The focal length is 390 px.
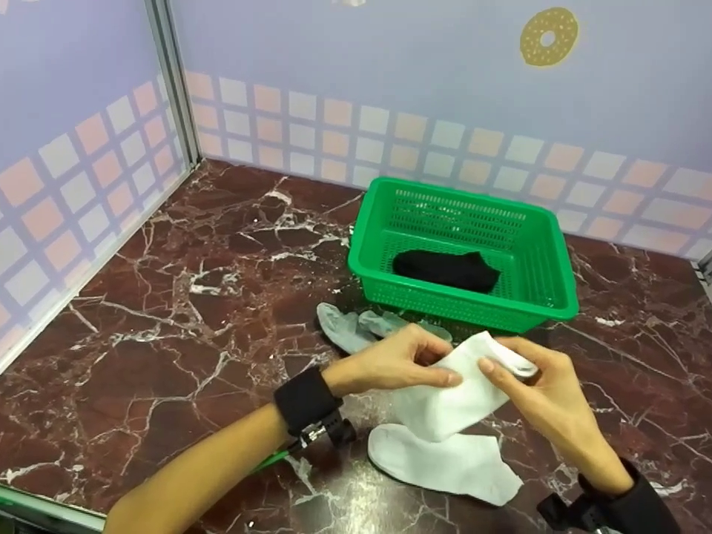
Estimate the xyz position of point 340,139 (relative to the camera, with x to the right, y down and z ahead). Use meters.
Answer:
(-0.035, -0.282, 0.866)

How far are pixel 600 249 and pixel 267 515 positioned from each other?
805 millimetres

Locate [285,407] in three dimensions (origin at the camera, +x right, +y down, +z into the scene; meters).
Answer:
(-0.070, 0.140, 0.384)

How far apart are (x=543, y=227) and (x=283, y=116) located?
581 millimetres

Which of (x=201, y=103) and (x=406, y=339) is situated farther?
(x=201, y=103)

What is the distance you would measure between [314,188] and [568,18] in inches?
21.76

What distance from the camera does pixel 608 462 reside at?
34.6cm

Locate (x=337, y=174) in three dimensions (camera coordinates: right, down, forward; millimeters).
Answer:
(-44, -220, 925)

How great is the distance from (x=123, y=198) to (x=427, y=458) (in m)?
0.734

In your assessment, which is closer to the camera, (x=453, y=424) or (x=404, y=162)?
(x=453, y=424)

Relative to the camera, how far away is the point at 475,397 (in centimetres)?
41.6

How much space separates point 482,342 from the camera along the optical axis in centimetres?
41.8

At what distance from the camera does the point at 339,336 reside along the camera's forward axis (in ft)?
1.996

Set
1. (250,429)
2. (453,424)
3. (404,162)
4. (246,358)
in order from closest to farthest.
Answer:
(250,429), (453,424), (246,358), (404,162)

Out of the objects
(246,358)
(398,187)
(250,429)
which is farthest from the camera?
(398,187)

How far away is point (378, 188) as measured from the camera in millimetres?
727

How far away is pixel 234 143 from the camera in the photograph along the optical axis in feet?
3.068

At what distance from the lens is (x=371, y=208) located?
2.291ft

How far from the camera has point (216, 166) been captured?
2.981ft

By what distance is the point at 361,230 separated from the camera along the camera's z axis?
25.20 inches

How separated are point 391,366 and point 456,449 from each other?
191mm

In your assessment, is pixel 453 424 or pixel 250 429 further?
pixel 453 424

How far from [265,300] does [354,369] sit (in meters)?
0.302
